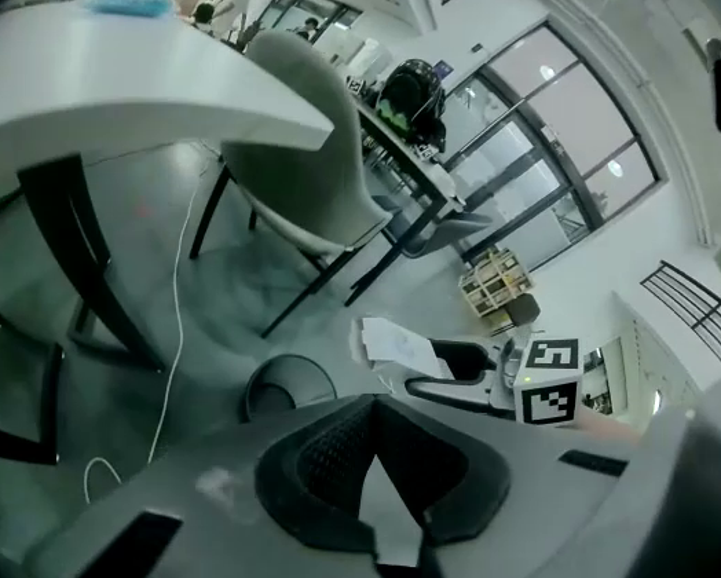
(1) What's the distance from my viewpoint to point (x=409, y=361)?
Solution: 0.226 m.
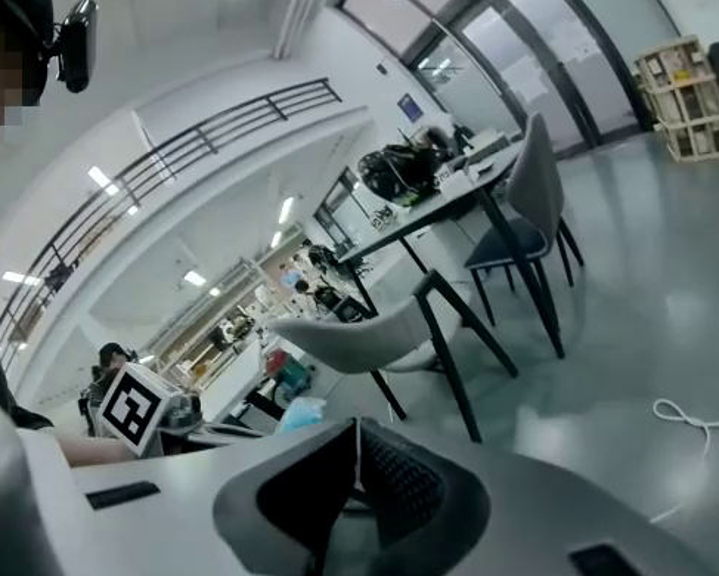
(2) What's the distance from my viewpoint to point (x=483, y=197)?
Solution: 0.619 m.
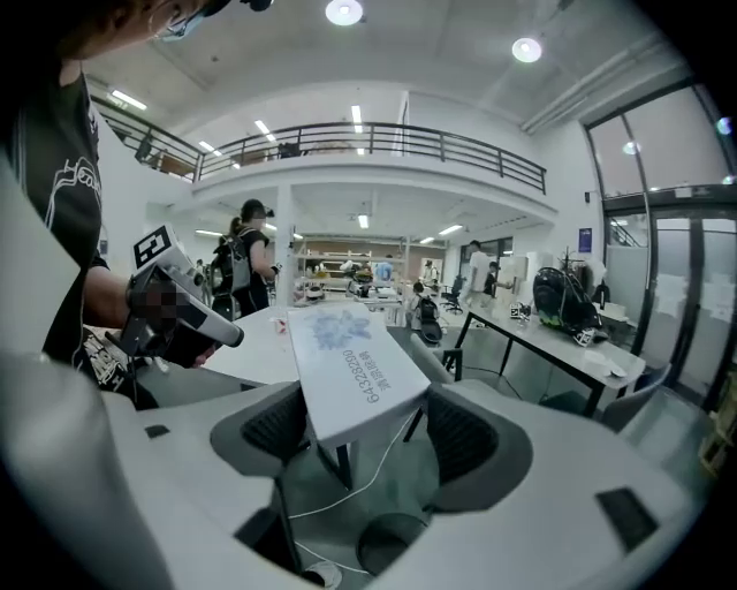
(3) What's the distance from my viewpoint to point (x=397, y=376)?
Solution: 0.085 m.
